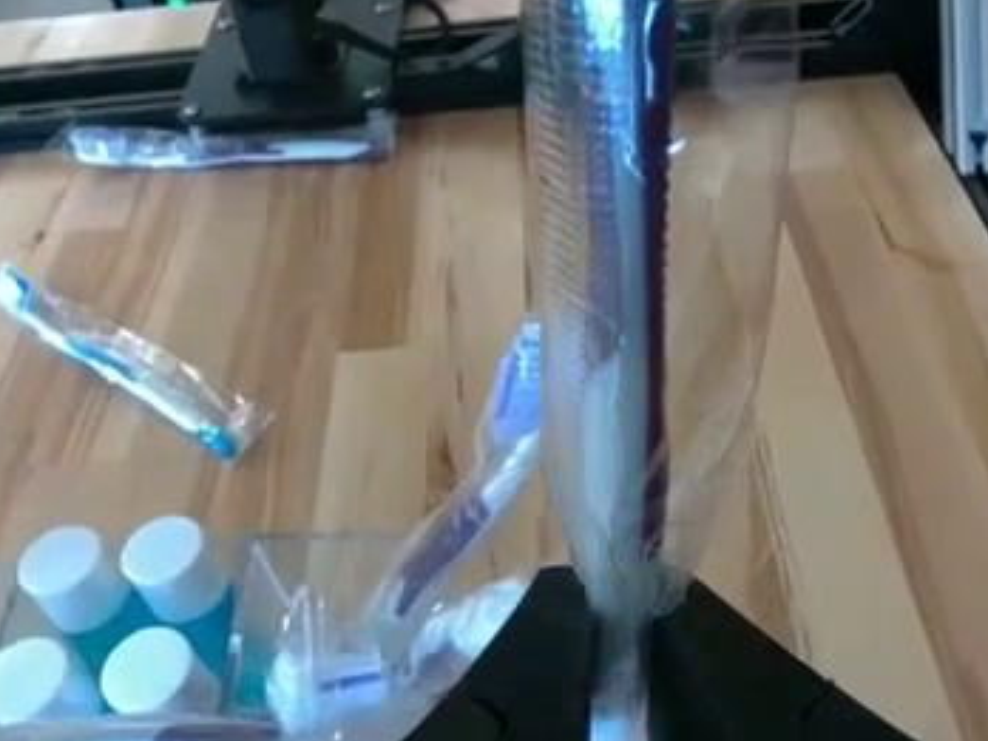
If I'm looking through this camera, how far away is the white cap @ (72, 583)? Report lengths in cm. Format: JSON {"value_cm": 24.2}
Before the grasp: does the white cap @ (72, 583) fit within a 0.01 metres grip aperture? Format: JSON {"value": false}
